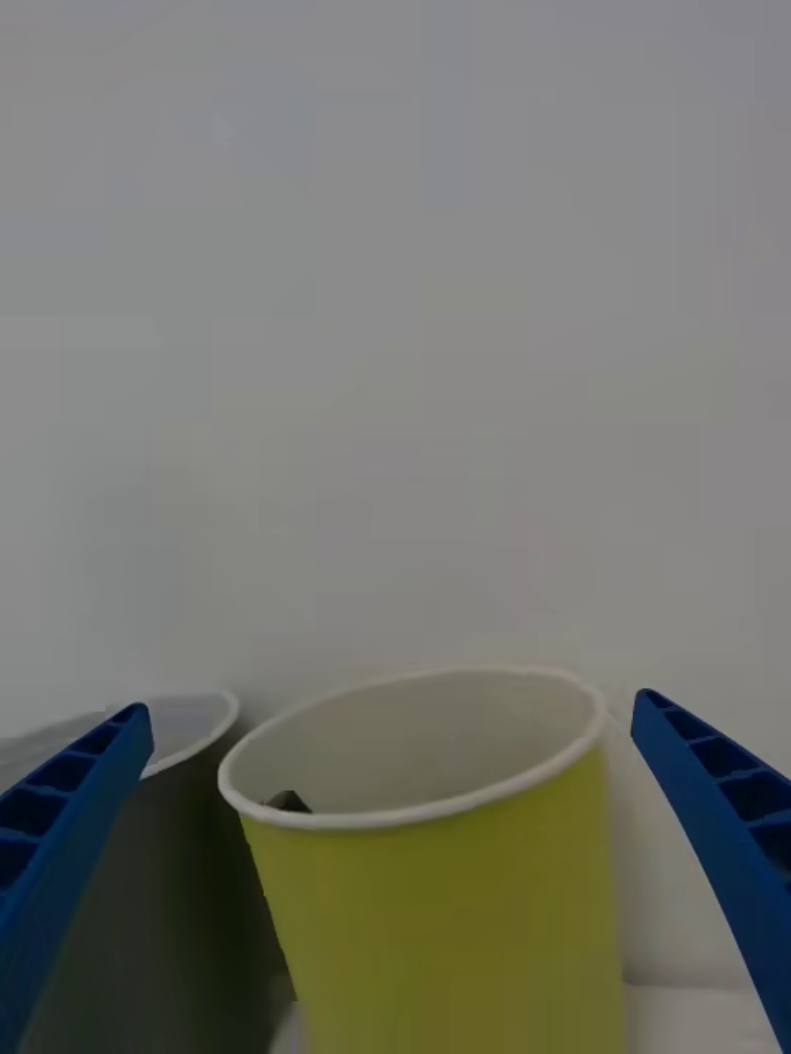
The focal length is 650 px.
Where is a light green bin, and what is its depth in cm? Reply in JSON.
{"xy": [444, 855], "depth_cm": 25.8}
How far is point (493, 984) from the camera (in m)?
0.275
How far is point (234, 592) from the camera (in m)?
0.484
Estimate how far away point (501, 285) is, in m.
0.399
